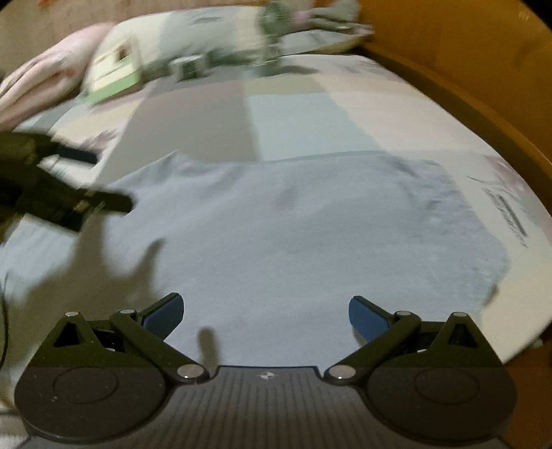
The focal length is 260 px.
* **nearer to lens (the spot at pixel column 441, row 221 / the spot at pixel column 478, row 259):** the spot at pixel column 478, row 259
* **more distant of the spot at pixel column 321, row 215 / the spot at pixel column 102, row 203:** the spot at pixel column 321, row 215
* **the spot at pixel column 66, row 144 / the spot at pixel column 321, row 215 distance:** 26.7cm
